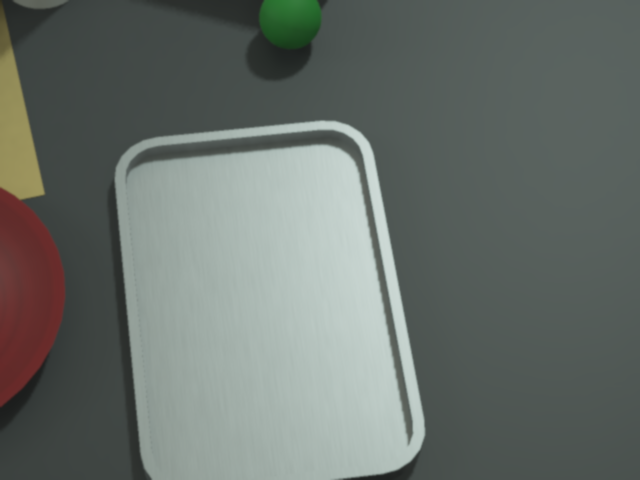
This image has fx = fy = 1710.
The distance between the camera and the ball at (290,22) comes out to 115.3cm.
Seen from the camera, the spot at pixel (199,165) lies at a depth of 113.0cm.
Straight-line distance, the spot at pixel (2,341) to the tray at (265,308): 16.4cm.
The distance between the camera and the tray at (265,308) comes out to 107.4cm.
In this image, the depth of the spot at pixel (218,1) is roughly 120.7cm.
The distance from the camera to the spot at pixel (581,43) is 119.6cm.
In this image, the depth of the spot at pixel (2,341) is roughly 105.1cm.
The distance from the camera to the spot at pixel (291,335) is 106.5cm.
